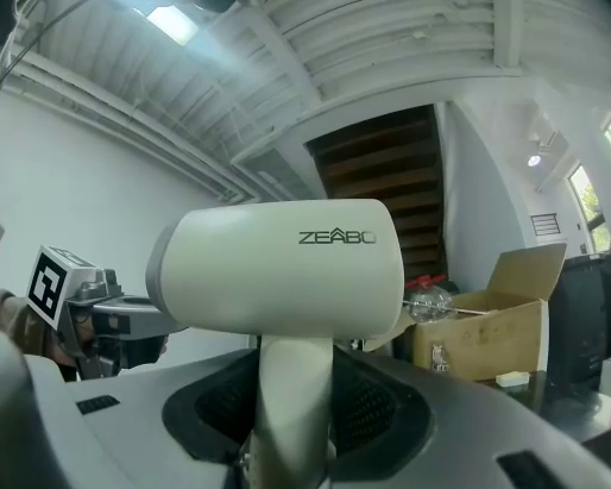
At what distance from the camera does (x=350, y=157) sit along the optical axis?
6.273ft

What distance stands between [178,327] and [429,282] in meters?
1.039

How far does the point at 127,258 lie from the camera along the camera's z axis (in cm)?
125.7

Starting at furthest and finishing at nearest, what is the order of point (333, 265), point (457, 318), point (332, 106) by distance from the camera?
point (332, 106), point (457, 318), point (333, 265)

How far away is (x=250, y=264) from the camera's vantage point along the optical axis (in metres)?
0.074

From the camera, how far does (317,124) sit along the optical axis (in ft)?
4.923

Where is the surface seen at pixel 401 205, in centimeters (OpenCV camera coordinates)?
(110.8, -46.6, 196.7)

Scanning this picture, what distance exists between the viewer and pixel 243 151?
1748 mm

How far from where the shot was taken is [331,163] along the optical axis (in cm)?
201.7

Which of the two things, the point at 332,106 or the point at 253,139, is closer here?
the point at 332,106

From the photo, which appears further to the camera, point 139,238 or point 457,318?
point 139,238

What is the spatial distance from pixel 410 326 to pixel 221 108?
91.51 inches

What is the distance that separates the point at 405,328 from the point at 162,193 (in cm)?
243.4

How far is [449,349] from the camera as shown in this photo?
0.528 metres

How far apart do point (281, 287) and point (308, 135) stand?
6.177ft

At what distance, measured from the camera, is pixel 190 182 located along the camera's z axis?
1976mm

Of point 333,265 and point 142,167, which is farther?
point 142,167

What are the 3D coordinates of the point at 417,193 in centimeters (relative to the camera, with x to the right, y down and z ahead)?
(129.7, -60.6, 189.9)

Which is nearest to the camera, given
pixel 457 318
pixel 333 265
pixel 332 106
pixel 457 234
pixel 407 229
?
pixel 333 265

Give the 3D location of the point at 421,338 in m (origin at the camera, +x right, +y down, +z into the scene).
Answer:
(0.481, 0.375, 0.614)

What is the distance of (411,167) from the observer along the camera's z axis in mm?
1757

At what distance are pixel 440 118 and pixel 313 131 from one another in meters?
1.265

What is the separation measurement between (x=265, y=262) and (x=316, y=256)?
0.070 feet
